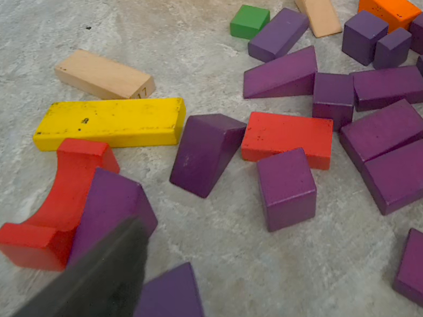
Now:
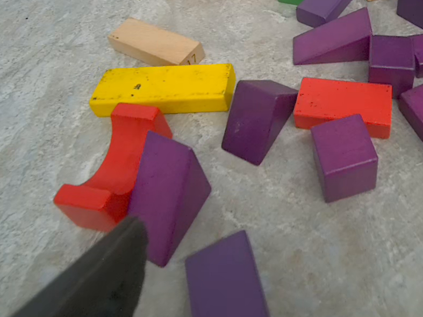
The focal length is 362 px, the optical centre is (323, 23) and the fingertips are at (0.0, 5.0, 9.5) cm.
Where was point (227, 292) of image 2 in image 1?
out of view
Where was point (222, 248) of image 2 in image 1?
[167, 280]
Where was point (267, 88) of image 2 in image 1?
[217, 123]
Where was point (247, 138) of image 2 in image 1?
[195, 171]
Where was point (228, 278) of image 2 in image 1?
[173, 308]
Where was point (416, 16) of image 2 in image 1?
[359, 53]
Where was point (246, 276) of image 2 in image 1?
[190, 306]
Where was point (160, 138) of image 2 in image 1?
[108, 173]
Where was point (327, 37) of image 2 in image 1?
[276, 72]
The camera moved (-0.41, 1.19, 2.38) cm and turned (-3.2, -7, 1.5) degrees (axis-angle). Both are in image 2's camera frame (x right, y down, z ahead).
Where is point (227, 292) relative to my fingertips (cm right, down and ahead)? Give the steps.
Match in image 1: out of view, so can't triangulate
Depth: about 15.6 cm
Right of the camera: about -4.1 cm
Down from the camera: about 10.8 cm
From the fingertips = (right, down, depth) - fingertips = (-4.1, 10.8, 15.6) - (0.0, 5.0, 9.5) = (-4.1, 5.8, 6.1) cm
Would closing now pinch that exact spot? no
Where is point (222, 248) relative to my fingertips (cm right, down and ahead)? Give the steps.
Match in image 1: (167, 280)
Lens distortion: small
Corrected for the turn = (167, 280) rotated by (3.2, 7, -1.5) degrees = (227, 244)
Parallax in x = 227 - 222 = 5 px, too small to triangulate
Depth: about 16.8 cm
Right of the camera: about -4.7 cm
Down from the camera: about 9.8 cm
From the fingertips = (right, down, depth) - fingertips = (-4.7, 9.8, 16.8) - (0.0, 5.0, 9.5) = (-4.7, 4.8, 7.3) cm
Would closing now pinch that exact spot? no
